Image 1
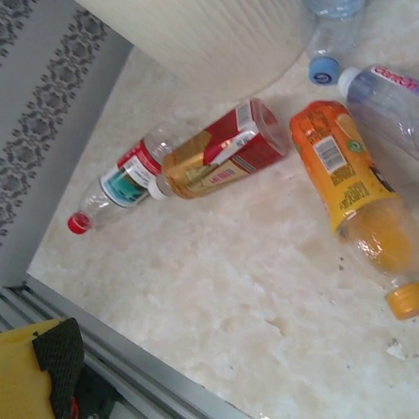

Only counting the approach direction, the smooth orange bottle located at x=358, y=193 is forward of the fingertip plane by 7.6 in.
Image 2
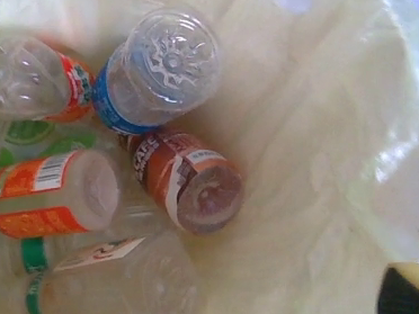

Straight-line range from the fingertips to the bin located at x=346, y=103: 6.0 in.
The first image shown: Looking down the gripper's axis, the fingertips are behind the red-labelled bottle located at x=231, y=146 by 12.1 in.
